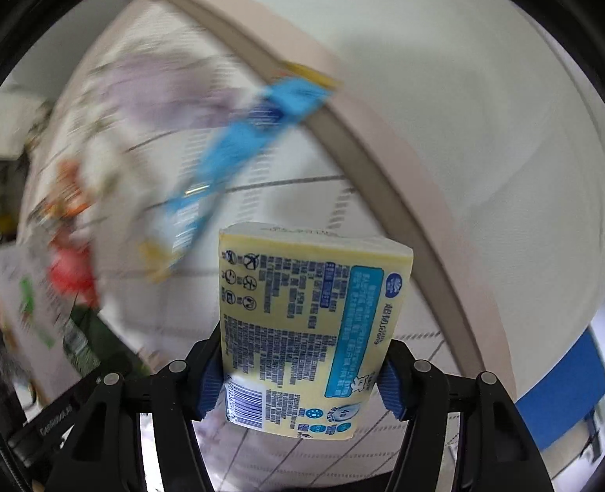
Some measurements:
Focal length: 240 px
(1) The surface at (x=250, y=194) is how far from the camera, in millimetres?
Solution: 123
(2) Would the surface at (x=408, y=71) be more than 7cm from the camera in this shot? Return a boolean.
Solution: True
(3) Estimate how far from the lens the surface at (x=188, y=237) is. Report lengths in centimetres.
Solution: 13.4
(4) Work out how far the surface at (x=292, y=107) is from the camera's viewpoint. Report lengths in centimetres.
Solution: 11.1
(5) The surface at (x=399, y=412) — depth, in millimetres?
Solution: 60
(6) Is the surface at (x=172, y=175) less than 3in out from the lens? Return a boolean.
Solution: False
